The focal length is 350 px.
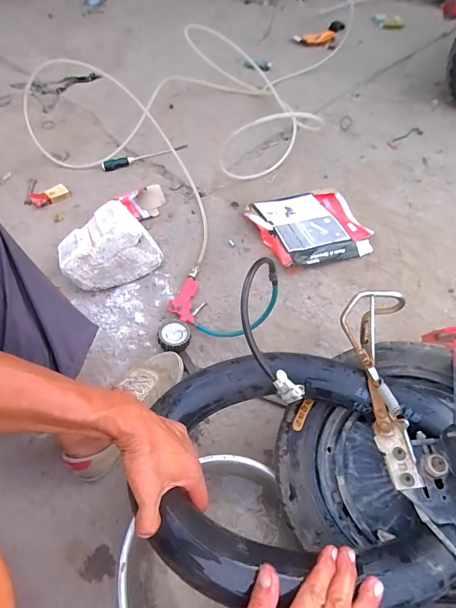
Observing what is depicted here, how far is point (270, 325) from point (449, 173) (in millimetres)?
787

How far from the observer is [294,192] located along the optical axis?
1.086m

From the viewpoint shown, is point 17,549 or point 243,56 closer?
point 17,549

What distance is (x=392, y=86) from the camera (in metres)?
1.334

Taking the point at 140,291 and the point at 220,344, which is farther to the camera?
the point at 140,291

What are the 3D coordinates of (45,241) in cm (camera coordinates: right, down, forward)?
(-50.2, -17.3, 97.0)

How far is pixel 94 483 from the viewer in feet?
2.038

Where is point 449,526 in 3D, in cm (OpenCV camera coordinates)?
(24.2, 24.4, 38.7)

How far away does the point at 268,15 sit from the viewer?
73.60 inches

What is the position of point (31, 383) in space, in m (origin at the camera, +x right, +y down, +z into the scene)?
(-0.186, 0.076, 0.335)

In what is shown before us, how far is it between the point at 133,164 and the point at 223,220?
0.393 m

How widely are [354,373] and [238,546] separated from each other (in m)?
0.259

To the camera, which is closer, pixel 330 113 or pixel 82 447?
pixel 82 447

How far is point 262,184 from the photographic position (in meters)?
1.090

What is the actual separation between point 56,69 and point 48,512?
1.571 m

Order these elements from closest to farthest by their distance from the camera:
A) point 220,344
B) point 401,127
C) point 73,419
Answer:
point 73,419
point 220,344
point 401,127

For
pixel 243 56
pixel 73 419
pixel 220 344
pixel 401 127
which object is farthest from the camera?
pixel 243 56

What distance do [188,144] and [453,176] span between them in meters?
0.842

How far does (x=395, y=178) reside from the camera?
108.2 centimetres

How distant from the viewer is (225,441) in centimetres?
67.1

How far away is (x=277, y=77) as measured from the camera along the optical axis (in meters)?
1.479

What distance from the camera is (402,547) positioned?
0.380 metres

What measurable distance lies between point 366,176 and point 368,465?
91.7 cm
